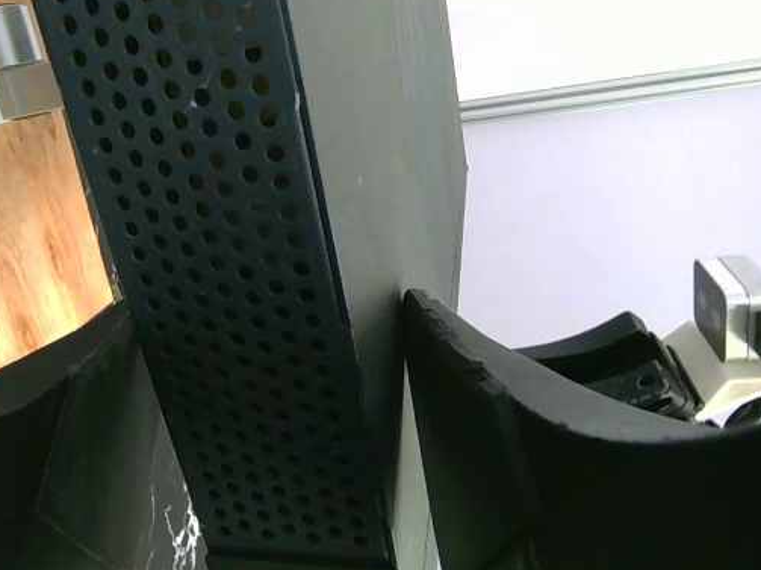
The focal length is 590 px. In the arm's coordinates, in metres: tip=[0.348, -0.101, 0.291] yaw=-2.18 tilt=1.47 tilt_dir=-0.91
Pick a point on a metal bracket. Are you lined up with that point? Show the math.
Metal bracket: at (2, 82)
Going straight down, the gripper lands at: (288, 303)
Gap right in the image: about 0.087 m, after correcting for the viewing angle (in raw pixels, the point is left of the landing spot)
Gap up in the image: about 0.176 m
Image right, in the arm's axes = (cos(yaw), sin(yaw)) = (cos(-2.18), sin(-2.18)) = (-0.572, -0.820)
Image up, in the arm's axes = (-sin(yaw), cos(yaw)) = (0.820, -0.572)
Move = gap right * image right + gap up * image up = 0.087 * (-0.572, -0.820) + 0.176 * (0.820, -0.572) = (0.095, -0.172) m
Goal = tip + move = (0.348, -0.101) + (0.095, -0.172) = (0.443, -0.273) m
Distance to move = sqrt(0.095^2 + (-0.172)^2) = 0.196 m
Lined up (within 0.02 m)? 0.196 >= 0.02, so no
